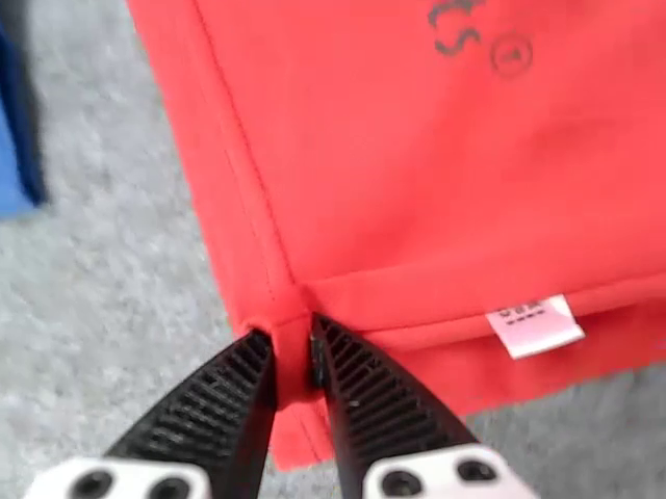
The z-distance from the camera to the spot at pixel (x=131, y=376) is 0.150 m.
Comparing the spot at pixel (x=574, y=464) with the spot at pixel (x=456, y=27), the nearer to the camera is the spot at pixel (x=456, y=27).
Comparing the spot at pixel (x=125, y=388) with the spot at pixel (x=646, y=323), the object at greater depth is the spot at pixel (x=125, y=388).
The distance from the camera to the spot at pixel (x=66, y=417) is 0.152 m.
